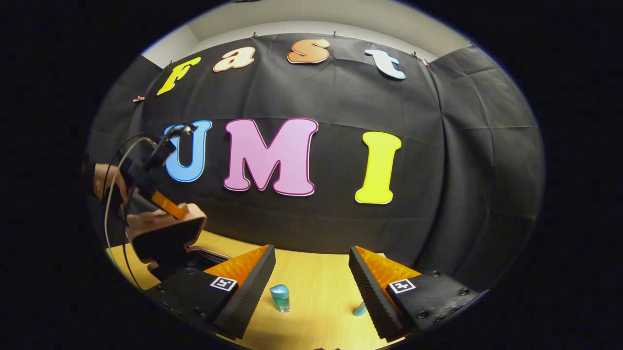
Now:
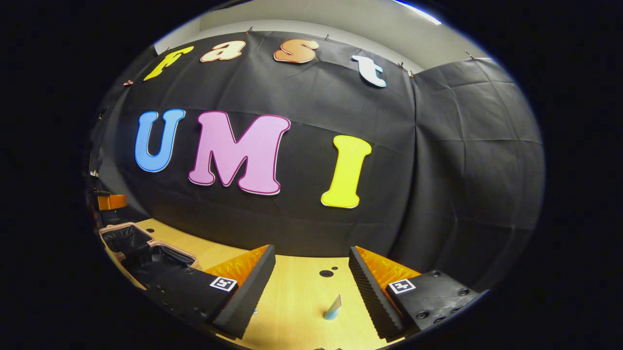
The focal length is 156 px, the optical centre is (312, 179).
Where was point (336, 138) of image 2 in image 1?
[365, 135]
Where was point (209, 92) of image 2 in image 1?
[231, 101]
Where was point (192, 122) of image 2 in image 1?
[220, 132]
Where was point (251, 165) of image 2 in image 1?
[284, 168]
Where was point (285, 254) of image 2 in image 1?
[321, 252]
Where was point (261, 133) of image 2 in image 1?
[291, 137]
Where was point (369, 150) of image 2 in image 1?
[399, 145]
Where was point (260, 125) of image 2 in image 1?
[288, 128]
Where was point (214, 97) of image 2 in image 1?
[238, 105]
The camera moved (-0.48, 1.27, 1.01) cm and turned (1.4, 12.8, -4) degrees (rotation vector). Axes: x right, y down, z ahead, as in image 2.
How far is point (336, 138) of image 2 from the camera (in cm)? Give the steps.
In image 1: (365, 135)
Lens distortion: too large to triangulate
Estimated depth ≈ 55.1 cm
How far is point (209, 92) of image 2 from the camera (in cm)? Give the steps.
In image 1: (231, 101)
Lens distortion: too large to triangulate
Estimated depth ≈ 42.5 cm
